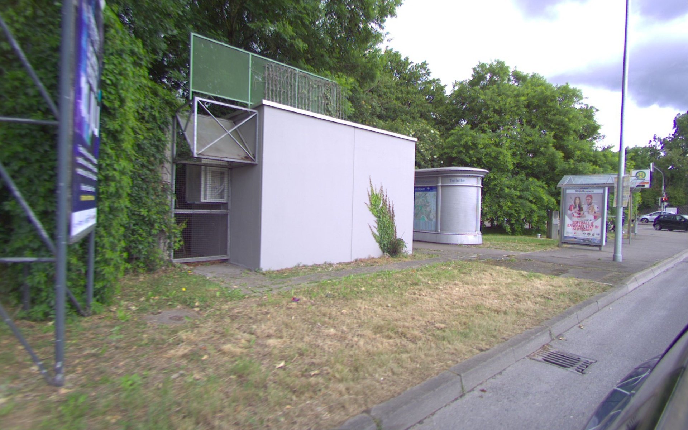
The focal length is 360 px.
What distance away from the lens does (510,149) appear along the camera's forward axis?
1923 cm

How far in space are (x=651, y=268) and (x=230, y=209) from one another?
10.1 meters

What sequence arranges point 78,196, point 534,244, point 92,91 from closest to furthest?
point 78,196 < point 92,91 < point 534,244

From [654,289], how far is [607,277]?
0.75 m

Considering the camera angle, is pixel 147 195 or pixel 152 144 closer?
pixel 147 195

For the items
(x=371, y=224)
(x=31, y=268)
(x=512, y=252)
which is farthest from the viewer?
(x=512, y=252)

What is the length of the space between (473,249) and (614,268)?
392 cm

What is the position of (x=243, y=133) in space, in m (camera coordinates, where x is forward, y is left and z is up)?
(8.00, 2.15, 1.68)

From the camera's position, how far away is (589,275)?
24.9ft

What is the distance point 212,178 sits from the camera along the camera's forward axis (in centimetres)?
832

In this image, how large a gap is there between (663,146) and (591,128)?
62148mm

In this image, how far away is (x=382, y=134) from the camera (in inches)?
385

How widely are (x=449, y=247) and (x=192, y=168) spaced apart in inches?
334

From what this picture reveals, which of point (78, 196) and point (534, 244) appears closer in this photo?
point (78, 196)

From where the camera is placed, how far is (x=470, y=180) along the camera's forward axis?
44.8 ft

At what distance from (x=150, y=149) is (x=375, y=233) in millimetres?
5694

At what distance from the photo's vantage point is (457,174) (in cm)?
1360

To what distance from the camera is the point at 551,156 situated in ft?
68.5

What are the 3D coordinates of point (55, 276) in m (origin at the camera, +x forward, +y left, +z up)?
(4.26, 3.40, -0.76)

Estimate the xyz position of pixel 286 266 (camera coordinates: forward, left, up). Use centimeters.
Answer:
(770, 114, -116)

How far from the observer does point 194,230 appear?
10.3 m

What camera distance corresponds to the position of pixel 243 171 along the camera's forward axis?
806cm

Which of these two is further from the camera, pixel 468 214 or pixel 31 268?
pixel 468 214
